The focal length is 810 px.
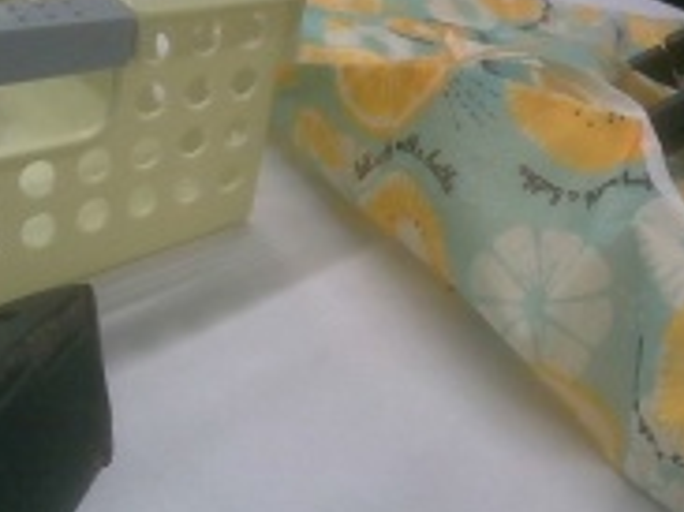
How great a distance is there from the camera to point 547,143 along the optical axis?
214mm

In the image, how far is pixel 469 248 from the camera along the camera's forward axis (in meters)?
0.225

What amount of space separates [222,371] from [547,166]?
10.1 cm

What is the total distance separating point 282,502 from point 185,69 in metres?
0.109

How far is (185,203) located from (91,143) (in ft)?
0.140

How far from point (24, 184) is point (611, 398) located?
0.151 meters

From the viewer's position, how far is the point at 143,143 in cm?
21.6

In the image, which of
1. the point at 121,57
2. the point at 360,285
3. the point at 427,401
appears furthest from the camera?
the point at 360,285

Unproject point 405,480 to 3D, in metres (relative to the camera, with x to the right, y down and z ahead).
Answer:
(0.015, 0.053, 0.192)

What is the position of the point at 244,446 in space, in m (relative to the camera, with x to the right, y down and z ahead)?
(-0.023, 0.045, 0.193)

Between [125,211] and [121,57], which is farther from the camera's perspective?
[125,211]

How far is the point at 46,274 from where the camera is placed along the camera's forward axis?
22.1 centimetres

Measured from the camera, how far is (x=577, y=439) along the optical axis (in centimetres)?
21.2

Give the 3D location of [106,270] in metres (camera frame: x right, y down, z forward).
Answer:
(-0.067, 0.004, 0.235)

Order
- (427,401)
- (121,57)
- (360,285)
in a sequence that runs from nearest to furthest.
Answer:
(121,57) < (427,401) < (360,285)

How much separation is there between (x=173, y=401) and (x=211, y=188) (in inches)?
2.77

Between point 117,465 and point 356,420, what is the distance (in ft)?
0.191

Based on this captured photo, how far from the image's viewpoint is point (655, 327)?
0.185 m

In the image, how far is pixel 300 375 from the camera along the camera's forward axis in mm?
215

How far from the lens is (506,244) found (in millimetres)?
217

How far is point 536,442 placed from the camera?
208 millimetres

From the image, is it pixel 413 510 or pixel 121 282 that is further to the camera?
pixel 121 282

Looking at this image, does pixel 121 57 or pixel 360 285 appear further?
pixel 360 285
